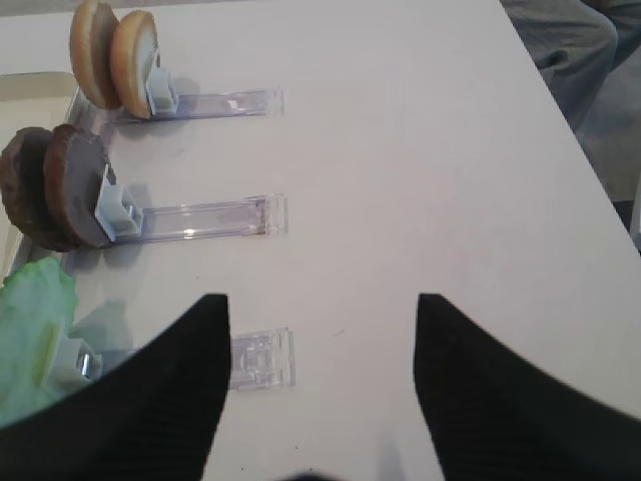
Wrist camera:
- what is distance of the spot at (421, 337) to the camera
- Around 11.5 cm.
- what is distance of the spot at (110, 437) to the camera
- Around 6.1 cm.
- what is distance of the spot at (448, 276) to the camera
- Around 37.2 cm.
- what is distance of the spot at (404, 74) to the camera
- Around 52.4 cm.
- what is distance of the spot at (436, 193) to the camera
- Around 42.2 cm.
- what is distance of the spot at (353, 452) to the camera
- Around 30.0 cm.
